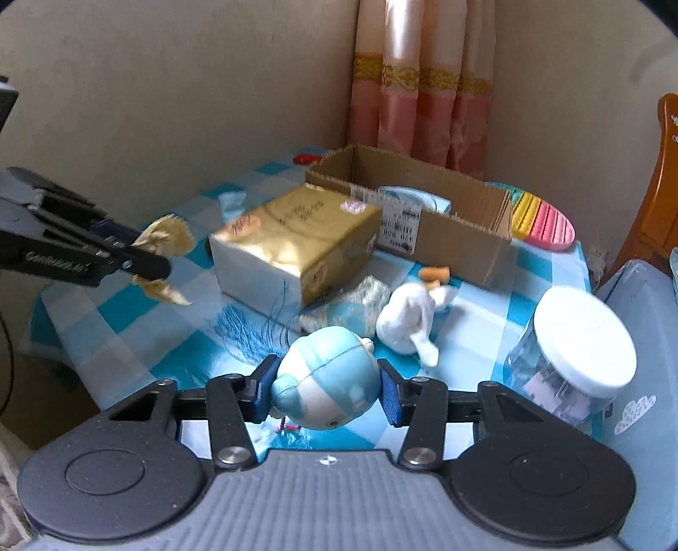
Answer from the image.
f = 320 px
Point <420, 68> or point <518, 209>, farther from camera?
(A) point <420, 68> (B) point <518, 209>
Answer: A
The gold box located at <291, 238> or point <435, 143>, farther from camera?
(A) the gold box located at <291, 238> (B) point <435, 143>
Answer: B
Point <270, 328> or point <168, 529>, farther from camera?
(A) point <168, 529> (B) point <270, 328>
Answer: B
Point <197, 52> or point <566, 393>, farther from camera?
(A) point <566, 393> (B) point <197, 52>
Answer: B
